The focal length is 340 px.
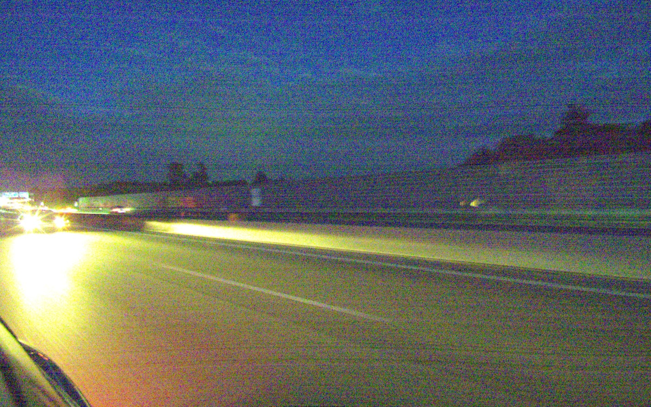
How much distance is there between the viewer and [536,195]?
23848mm

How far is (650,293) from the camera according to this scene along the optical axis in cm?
552

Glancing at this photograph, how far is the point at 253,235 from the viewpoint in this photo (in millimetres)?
14168

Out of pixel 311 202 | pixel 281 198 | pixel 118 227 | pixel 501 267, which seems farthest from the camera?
pixel 281 198

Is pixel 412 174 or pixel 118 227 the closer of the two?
pixel 118 227

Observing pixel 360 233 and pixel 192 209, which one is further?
pixel 192 209

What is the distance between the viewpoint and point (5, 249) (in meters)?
13.1

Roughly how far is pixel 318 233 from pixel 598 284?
7.62 metres

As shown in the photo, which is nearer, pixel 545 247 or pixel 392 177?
pixel 545 247

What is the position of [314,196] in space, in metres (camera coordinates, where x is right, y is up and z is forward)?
(-0.65, 0.59, 38.35)

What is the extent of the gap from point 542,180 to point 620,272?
2003 centimetres

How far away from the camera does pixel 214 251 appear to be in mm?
11761

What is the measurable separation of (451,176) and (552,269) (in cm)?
2191

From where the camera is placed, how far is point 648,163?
2007 centimetres

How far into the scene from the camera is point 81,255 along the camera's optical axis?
37.0 feet

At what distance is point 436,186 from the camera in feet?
94.6

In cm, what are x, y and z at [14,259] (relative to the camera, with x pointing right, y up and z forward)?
(-928, -170, 1027)

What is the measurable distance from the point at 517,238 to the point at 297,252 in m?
6.33

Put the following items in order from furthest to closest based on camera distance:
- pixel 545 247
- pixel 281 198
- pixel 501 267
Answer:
pixel 281 198
pixel 501 267
pixel 545 247

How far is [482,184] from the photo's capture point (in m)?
26.3

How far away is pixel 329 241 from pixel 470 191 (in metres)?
19.6

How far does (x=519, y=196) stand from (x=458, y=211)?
4.45 m

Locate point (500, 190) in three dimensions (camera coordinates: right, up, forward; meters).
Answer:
(13.53, 0.89, 25.40)
